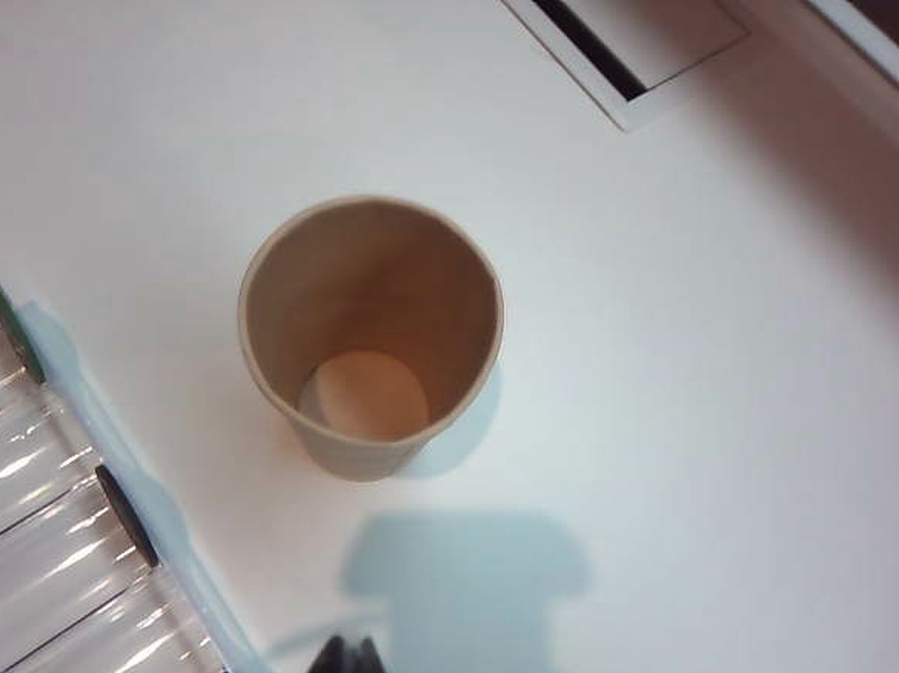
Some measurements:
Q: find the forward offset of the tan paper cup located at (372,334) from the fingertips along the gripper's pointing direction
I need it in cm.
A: 17.6 centimetres
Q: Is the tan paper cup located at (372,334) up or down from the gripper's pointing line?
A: down
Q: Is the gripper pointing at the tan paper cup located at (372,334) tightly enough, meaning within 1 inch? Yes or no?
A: no
